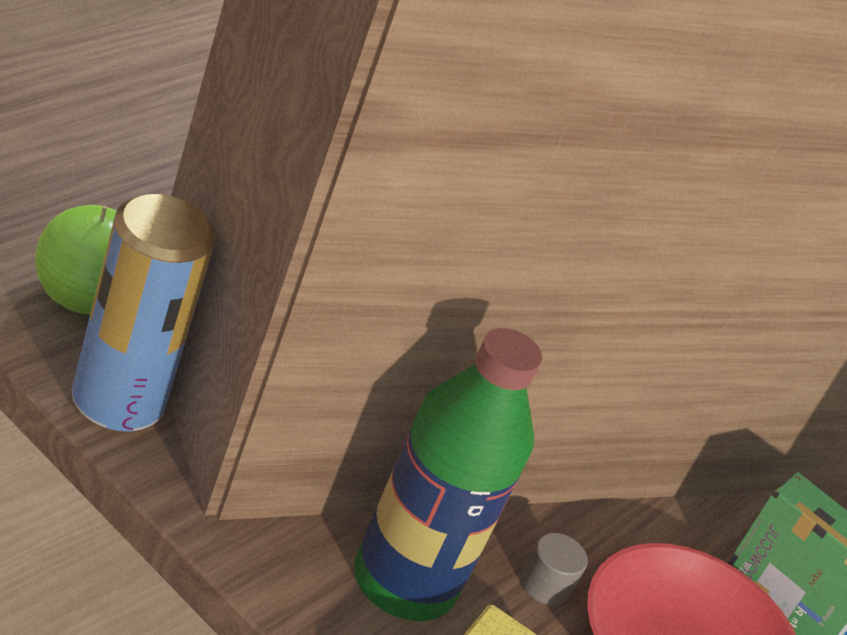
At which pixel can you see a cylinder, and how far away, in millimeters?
(553, 569), 918 millimeters

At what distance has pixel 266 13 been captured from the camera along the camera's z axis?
824 mm

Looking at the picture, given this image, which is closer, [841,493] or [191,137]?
[191,137]

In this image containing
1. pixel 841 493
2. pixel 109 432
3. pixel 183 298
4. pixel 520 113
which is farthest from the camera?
pixel 841 493

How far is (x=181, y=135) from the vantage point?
3.810ft

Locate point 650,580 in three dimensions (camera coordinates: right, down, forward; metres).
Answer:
(0.130, 0.150, 0.959)

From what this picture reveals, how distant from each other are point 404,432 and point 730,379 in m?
0.201

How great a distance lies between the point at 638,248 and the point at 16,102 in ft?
1.577

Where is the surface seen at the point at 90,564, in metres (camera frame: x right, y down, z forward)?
(-0.396, 0.294, 1.995)

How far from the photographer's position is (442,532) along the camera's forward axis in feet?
2.794

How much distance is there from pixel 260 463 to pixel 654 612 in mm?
244

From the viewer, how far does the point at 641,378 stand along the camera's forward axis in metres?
0.942

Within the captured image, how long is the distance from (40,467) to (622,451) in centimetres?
125.3

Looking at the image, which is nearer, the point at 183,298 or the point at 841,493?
the point at 183,298

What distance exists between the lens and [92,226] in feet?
3.160

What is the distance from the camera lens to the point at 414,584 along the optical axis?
87.7cm

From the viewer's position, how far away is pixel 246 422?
86.4 cm

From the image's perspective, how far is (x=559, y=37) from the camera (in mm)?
747
